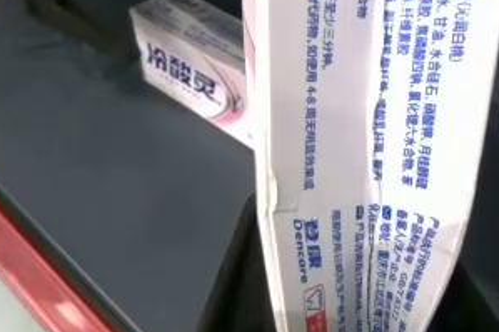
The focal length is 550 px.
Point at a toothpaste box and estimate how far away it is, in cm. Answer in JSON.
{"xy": [189, 34], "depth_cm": 36.1}
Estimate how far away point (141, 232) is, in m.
0.35
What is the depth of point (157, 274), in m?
0.33
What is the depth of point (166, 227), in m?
0.35
